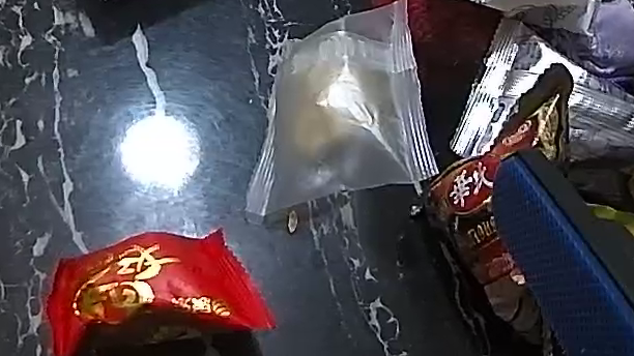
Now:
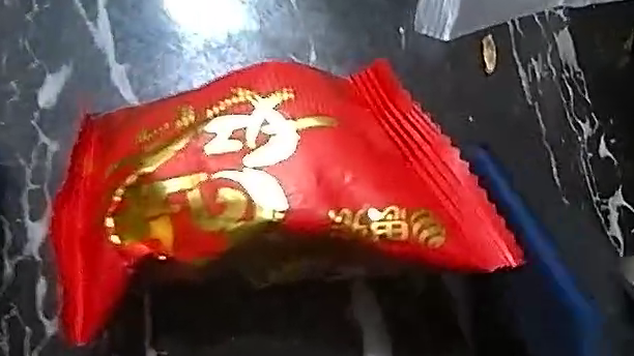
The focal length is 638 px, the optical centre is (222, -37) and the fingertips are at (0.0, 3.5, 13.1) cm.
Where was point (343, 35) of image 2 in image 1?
[205, 214]
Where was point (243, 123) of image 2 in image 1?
[135, 260]
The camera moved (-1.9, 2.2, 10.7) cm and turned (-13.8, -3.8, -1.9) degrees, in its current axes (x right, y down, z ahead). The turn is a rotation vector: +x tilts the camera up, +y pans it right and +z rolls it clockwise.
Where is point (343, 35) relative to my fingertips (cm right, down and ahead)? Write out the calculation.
Same point in image 1: (205, 214)
Lens distortion: noticeable, but triangulation still works here
Corrected for the turn = (205, 214) rotated by (13.8, 3.8, 1.9) degrees = (242, 49)
Disparity in x = 242 - 343 = -101 px
Pixels from centre = 242 - 222 = 20 px
Depth = (focal length * move right - pixels from centre * move ahead) / disparity = (638 * (-1.9) - 20 * 10.7) / (-101) = (-1212.2 - 214) / (-101) = -1426.2 / (-101) = 14.1 cm
Right of the camera = (x - centre x) * depth / focal length = (343 - 222) * 14.1 / 638 = 2.7 cm
Down from the camera = (y - centre y) * depth / focal length = (35 - (-37)) * 14.1 / 638 = 1.6 cm
Offset = (right, down, depth) - fingertips = (2.7, 1.6, 14.1) - (0.0, 3.5, 13.1) = (2.7, -1.9, 1.0) cm
Between the fingers? maybe
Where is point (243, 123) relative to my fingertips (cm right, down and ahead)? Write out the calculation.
Same point in image 1: (135, 260)
Lens distortion: too large to triangulate
Depth: about 8.9 cm
Right of the camera = (x - centre x) * depth / focal length = (243 - 222) * 8.9 / 638 = 0.3 cm
Down from the camera = (y - centre y) * depth / focal length = (123 - (-37)) * 8.9 / 638 = 2.2 cm
Offset = (right, down, depth) - fingertips = (0.3, 2.2, 8.9) - (0.0, 3.5, 13.1) = (0.3, -1.3, -4.2) cm
Between the fingers? no
